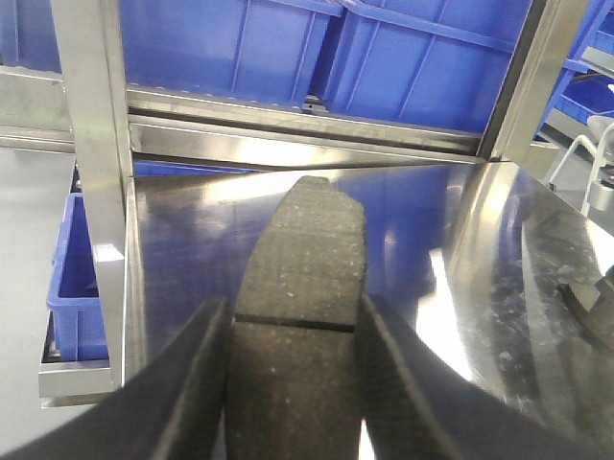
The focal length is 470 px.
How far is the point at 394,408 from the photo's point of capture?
87 mm

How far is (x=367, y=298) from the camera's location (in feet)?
0.372

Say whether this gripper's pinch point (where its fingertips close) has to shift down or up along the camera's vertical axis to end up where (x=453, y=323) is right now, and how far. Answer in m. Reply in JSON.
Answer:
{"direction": "down", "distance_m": 0.081}

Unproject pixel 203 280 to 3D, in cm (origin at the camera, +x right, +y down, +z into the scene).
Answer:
(-9.1, 7.1, 47.1)

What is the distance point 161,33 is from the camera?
66.9 cm

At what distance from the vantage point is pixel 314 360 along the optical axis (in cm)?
11.9

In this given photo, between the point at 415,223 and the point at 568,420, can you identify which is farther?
the point at 415,223

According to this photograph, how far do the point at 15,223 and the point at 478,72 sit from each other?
1346mm

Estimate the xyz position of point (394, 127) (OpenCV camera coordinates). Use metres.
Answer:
(0.159, -0.130, 0.760)

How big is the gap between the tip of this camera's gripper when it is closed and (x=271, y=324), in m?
0.006

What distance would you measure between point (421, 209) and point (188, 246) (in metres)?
0.313

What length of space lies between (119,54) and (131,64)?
156 millimetres

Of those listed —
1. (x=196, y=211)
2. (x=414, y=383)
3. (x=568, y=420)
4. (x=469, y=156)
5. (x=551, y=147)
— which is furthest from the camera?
(x=551, y=147)

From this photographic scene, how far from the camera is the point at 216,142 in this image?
2.109 ft

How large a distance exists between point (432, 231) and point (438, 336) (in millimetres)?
182

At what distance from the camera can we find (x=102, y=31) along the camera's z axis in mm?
514

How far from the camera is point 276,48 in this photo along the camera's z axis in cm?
72.4

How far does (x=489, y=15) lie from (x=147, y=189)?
58.2 centimetres

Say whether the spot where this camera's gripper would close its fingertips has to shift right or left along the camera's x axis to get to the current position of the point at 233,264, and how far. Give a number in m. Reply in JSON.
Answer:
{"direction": "left", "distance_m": 0.065}

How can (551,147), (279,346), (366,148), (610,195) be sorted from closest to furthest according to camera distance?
(279,346) → (610,195) → (366,148) → (551,147)

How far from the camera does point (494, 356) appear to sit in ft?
1.419

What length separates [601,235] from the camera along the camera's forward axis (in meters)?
0.631

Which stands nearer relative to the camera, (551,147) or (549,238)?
(549,238)

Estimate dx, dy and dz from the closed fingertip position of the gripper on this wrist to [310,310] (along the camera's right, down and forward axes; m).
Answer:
(0.004, -0.004, 0.000)

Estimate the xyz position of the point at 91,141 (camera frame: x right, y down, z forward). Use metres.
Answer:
(-0.247, -0.082, 0.578)

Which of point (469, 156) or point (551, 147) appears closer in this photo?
point (469, 156)

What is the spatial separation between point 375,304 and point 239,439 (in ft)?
0.143
